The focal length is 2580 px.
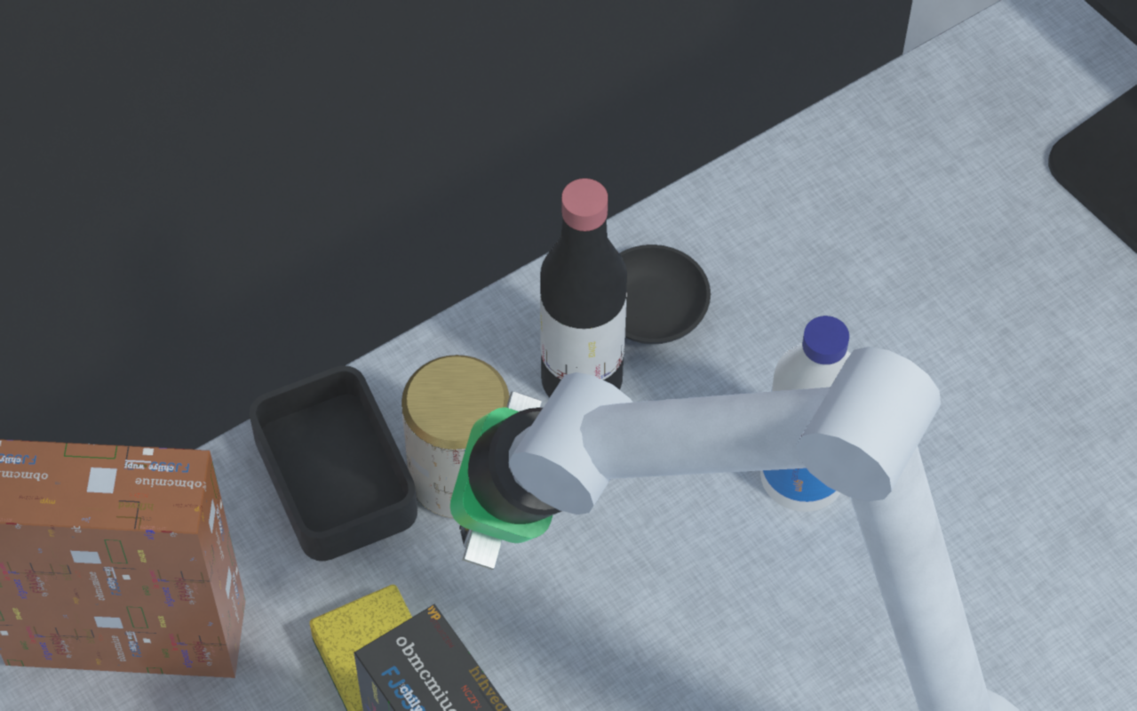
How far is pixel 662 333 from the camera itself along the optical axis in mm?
1902

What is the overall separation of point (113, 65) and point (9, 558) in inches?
21.94

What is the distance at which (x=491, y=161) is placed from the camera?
249.7 centimetres

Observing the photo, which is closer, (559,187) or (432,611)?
(432,611)

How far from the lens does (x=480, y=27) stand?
2312mm

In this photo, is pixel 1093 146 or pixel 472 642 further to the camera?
pixel 1093 146

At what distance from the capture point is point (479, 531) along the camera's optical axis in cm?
159.5

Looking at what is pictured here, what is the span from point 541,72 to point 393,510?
74.6 centimetres

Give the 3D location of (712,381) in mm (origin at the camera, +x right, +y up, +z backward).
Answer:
(106, -19, -1887)

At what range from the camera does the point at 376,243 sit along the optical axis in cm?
248.6

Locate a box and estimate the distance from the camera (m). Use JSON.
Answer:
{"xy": [116, 561], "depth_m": 1.617}

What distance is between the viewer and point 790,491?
1.811m

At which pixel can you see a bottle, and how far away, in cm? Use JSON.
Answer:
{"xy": [583, 293], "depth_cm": 174.5}

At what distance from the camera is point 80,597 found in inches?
65.61

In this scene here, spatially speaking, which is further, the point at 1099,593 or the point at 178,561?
the point at 1099,593

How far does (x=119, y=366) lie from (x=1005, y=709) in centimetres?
107.6

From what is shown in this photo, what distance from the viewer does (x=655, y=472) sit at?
141.8 centimetres

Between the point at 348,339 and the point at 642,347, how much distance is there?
29.30 inches

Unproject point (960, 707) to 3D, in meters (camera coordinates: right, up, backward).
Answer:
(0.231, -0.207, -1.516)
